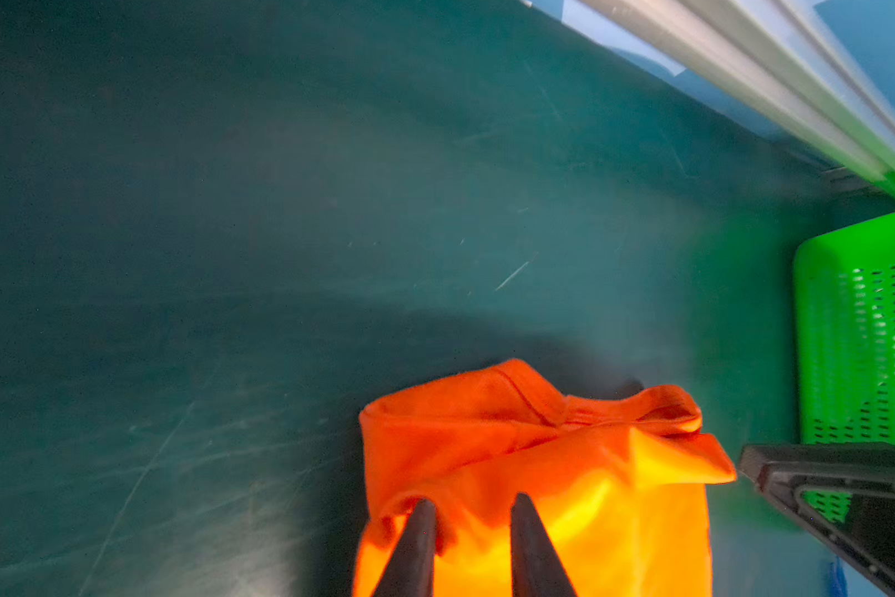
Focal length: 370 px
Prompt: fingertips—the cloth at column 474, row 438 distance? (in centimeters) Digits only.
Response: 5.7

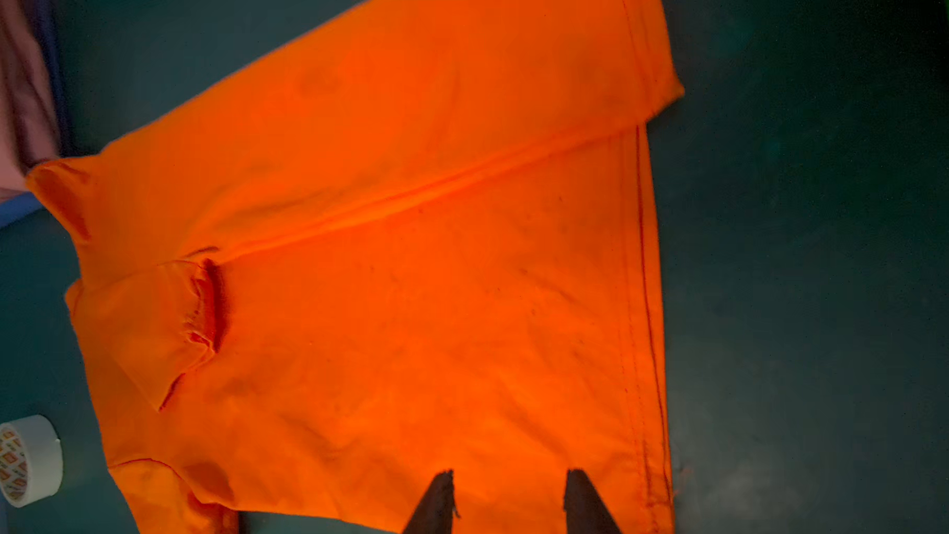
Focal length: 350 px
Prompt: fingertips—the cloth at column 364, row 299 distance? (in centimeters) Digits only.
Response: 18.4

